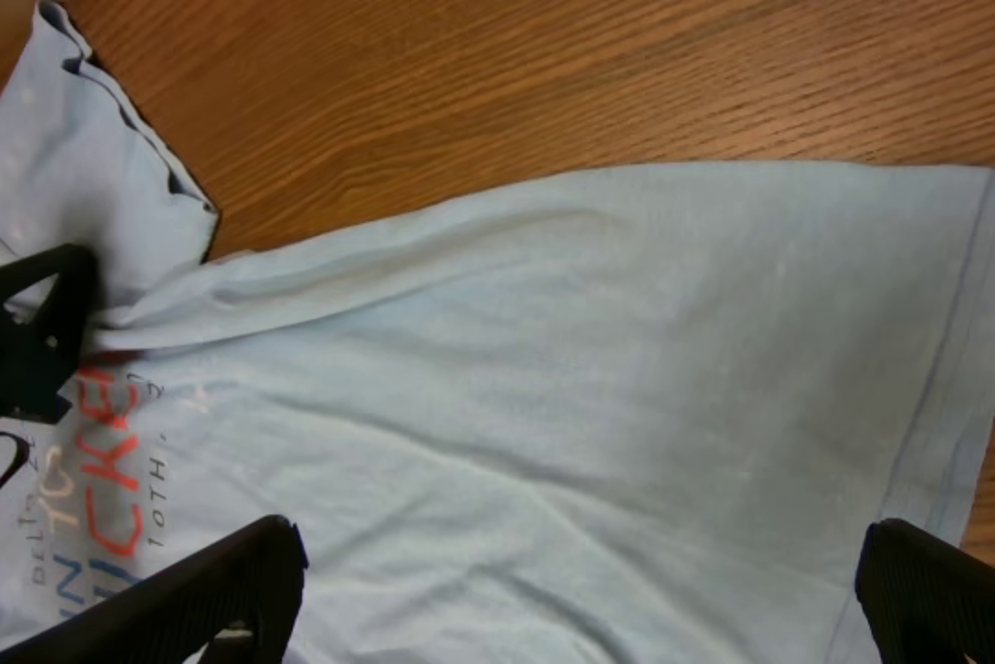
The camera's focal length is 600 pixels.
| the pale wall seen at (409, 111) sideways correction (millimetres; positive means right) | Not in this picture. |
